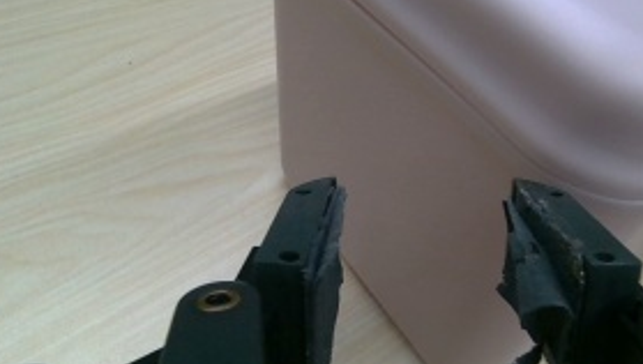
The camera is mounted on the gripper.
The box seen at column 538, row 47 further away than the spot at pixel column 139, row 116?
No.

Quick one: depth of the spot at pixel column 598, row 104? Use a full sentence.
The spot at pixel column 598, row 104 sits 9.1 cm from the camera.

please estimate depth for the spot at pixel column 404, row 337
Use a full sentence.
In camera coordinates, the spot at pixel column 404, row 337 has a depth of 20.6 cm.

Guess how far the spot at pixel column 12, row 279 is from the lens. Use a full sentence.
The spot at pixel column 12, row 279 appears at a camera distance of 22.0 cm.

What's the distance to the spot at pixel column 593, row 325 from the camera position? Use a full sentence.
The distance from the camera to the spot at pixel column 593, row 325 is 7.0 cm.

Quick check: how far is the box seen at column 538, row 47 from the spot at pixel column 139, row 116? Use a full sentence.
Taking depth into account, the box seen at column 538, row 47 and the spot at pixel column 139, row 116 are 23.9 cm apart.

